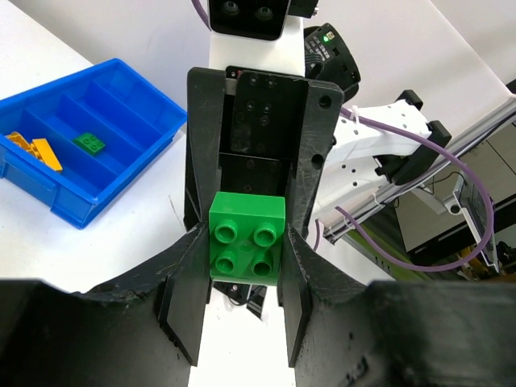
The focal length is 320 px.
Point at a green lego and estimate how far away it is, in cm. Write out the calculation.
Location: (86, 141)
Opposite edges: (80, 136), (100, 151)
Size in pixels = sqrt((100 - 80)^2 + (151 - 136)^2) = 25 px
Physical size ≈ 4.3 cm
Depth = focal length * physical size / size in pixels = 320 * 4.3 / 25 = 55.0 cm
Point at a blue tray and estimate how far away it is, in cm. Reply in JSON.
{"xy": [105, 101], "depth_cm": 63.6}
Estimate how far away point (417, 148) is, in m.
0.446
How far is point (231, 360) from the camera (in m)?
0.101
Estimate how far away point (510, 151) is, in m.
3.095
